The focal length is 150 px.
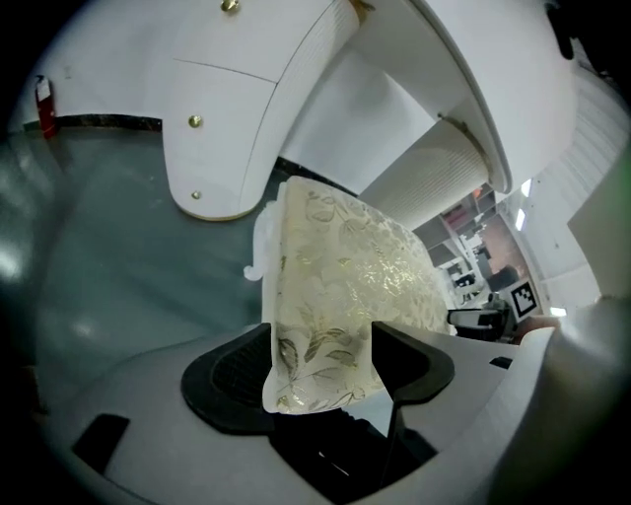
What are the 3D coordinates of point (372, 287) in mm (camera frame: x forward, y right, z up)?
(117, 45, -29)

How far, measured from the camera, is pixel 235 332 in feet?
0.204

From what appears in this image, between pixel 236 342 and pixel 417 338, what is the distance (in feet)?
0.257

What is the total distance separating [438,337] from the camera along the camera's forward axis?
0.162 ft

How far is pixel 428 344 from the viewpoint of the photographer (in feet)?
0.150

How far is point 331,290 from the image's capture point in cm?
11.0

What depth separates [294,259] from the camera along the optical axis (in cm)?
12.0

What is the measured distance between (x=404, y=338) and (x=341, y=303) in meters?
0.053

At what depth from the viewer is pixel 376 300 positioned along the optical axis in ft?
0.373

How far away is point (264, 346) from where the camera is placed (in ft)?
0.225

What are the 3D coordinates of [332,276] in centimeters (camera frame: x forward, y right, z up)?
(10.8, 1.1, -1.8)

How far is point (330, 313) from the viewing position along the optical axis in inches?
3.87

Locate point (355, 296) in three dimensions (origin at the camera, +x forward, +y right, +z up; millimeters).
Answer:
(108, 28, -34)

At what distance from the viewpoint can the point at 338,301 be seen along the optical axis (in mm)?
105

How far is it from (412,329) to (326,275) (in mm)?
65
